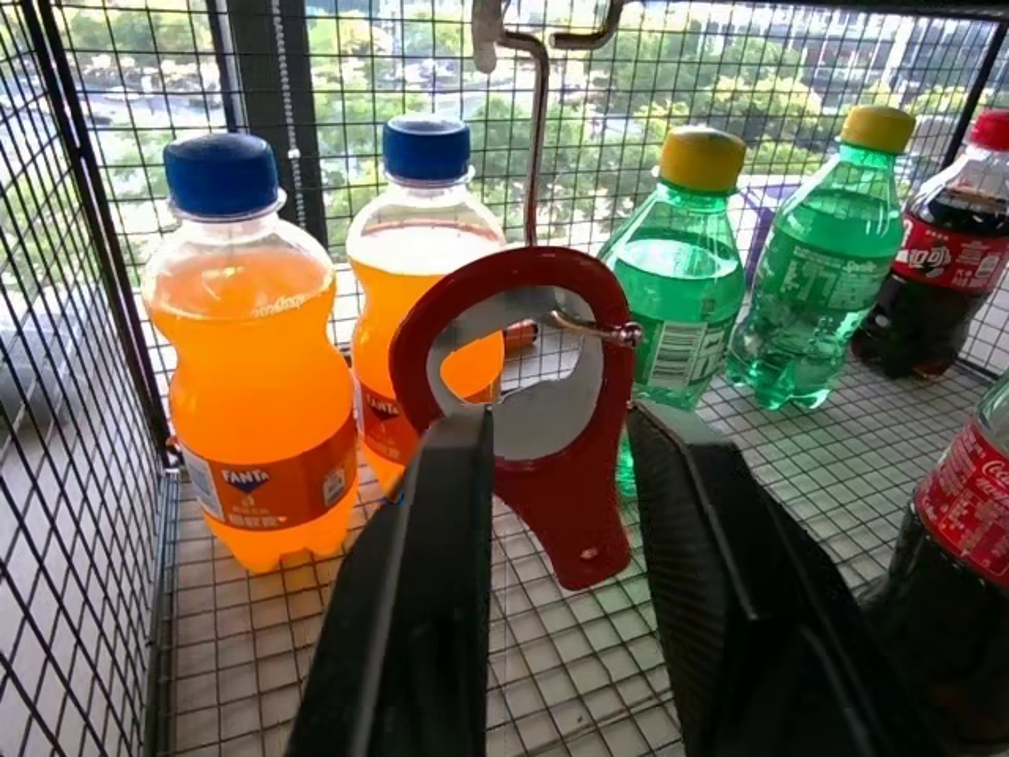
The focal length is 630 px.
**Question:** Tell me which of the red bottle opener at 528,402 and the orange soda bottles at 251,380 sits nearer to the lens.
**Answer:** the red bottle opener

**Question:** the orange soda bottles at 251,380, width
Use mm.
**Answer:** 51 mm

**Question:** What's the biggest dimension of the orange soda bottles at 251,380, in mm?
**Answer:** 153 mm

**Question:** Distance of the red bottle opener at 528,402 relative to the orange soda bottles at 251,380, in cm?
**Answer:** 11.4 cm

